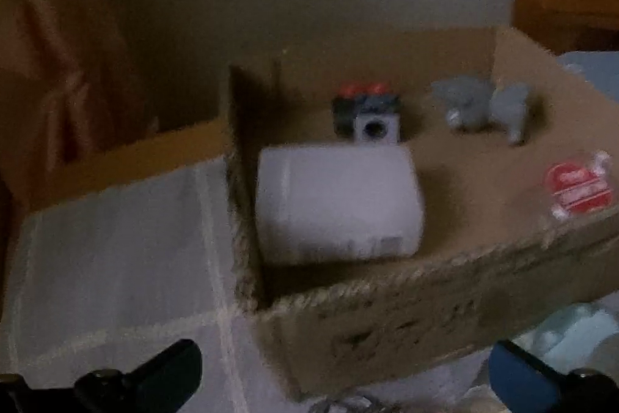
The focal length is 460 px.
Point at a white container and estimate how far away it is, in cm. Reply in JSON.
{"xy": [328, 202], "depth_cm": 22.1}
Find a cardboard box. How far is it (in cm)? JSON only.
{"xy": [495, 265], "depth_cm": 17.4}
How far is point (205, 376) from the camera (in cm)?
21.9
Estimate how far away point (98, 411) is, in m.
0.075
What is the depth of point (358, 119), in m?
0.311
